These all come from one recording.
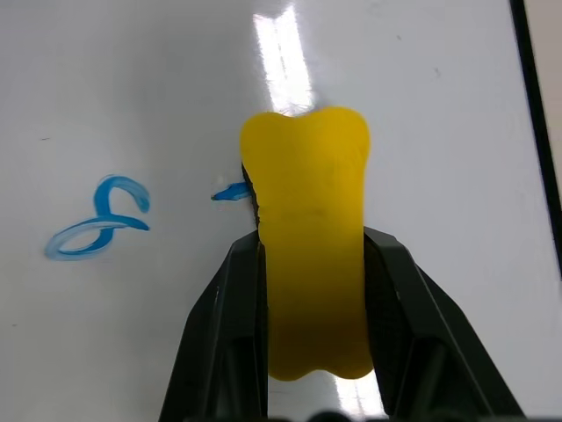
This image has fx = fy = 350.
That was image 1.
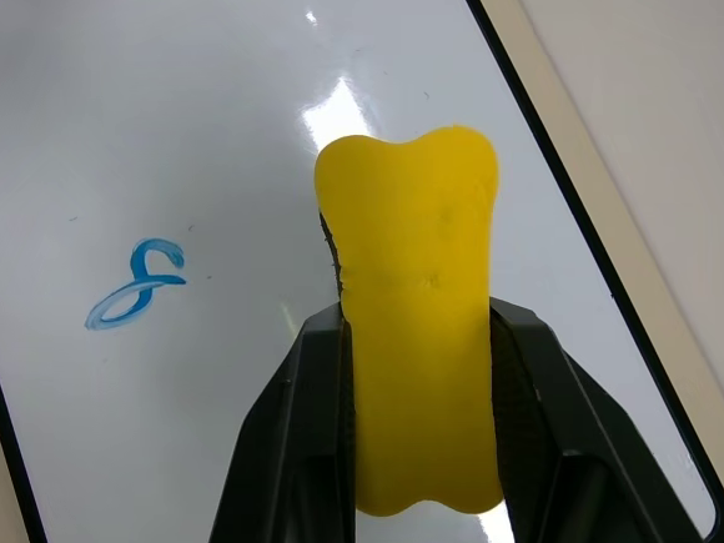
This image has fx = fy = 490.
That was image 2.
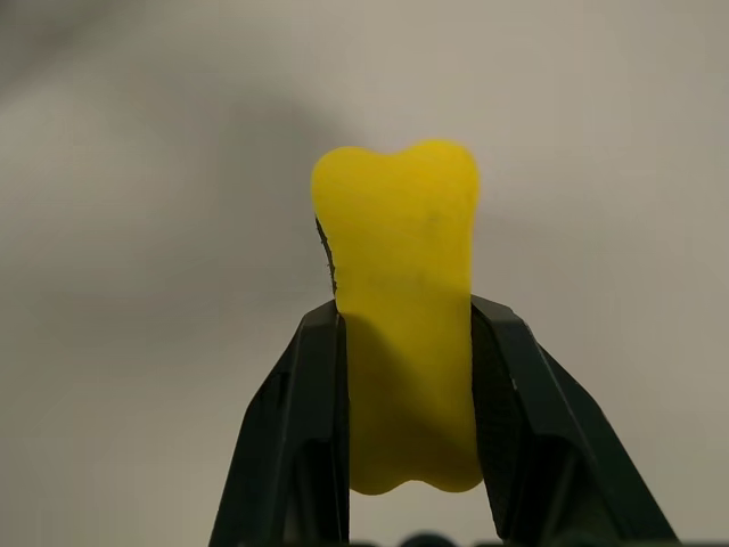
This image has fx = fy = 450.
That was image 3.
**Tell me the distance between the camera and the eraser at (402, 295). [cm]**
8.5 cm

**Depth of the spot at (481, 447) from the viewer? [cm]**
8.4 cm

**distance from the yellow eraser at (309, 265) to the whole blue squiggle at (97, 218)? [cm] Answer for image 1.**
6.7 cm

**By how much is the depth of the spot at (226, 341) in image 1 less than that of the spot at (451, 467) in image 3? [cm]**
2.7 cm

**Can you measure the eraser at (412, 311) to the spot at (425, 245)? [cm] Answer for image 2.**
1.2 cm

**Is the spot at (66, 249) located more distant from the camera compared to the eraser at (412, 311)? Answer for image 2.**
yes

